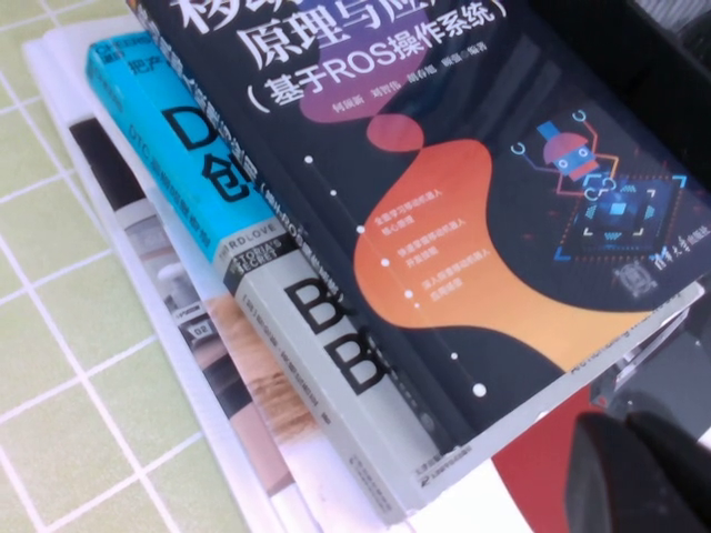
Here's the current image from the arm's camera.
(1) If I'm looking through this camera, how far away is the point at (687, 452)?
Solution: 0.097 meters
(2) Quick check: how far is the point at (631, 509) from the point at (687, 452)?
Solution: 0.020 meters
(3) I'd like the distance from the camera to the point at (643, 500).
Solution: 0.085 meters
(4) distance the point at (610, 441) and the point at (671, 459)
Solution: 0.008 meters
(5) Please determine how far apart the point at (658, 483) and the point at (643, 500) are.
Solution: 0.005 meters
(6) Please report the distance between the lens and the point at (631, 509).
Solution: 0.083 meters
